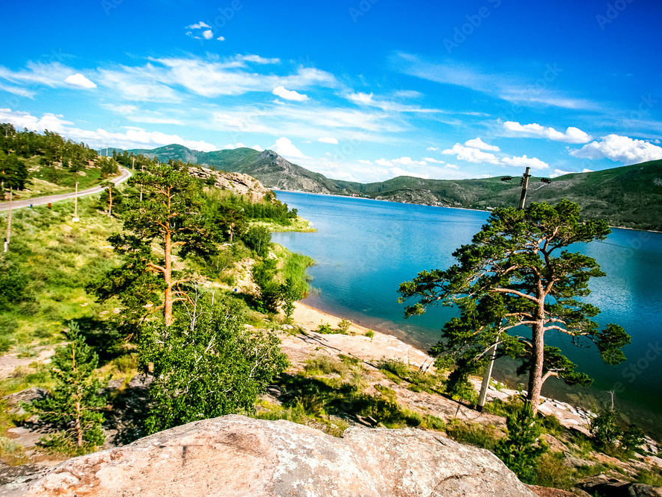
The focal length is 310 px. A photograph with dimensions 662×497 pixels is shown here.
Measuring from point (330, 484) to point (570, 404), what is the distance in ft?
81.3

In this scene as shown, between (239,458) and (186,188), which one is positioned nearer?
(239,458)

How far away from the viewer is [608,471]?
1300cm

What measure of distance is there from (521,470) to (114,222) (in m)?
48.6

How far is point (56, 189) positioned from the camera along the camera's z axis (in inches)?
2089

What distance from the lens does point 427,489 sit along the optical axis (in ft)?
18.0

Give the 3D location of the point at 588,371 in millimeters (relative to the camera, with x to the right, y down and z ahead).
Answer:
(22329, 10745, 28055)

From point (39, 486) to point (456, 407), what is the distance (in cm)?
1800

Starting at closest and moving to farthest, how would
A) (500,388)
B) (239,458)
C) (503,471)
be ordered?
(239,458) < (503,471) < (500,388)

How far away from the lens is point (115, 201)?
1788 inches

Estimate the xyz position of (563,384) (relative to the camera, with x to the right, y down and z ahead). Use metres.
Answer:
(17.99, 10.59, 24.96)

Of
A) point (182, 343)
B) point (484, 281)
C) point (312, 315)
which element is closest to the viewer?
point (182, 343)

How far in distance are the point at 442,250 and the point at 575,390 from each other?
189 ft

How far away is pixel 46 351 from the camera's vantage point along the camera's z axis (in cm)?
1537

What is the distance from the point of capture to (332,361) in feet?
71.3

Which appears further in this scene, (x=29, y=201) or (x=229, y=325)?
(x=29, y=201)

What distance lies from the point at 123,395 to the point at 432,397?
16070 millimetres

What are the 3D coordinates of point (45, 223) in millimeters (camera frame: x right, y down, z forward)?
(-30352, -2563, 30892)

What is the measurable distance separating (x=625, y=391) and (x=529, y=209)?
75.5 feet

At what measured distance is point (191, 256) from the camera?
15800 millimetres

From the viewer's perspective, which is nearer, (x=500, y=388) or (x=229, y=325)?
(x=229, y=325)

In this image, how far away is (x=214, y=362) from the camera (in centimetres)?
932

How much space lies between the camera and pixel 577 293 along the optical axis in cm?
1347
